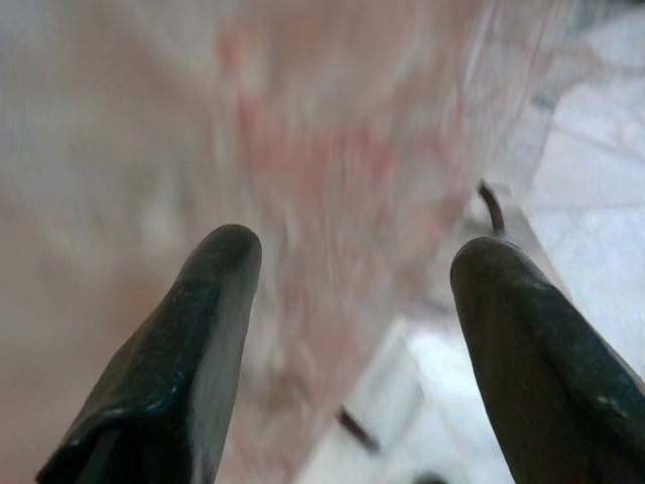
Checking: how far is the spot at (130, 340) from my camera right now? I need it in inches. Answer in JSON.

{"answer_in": 2.6}

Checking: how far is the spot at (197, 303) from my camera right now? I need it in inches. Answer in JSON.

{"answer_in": 2.7}

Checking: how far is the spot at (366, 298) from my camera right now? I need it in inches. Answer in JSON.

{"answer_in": 14.5}

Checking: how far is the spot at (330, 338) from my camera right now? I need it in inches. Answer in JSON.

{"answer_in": 13.1}

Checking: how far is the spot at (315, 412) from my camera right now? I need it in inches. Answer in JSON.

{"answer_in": 15.6}

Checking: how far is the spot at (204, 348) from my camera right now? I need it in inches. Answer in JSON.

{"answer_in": 2.4}

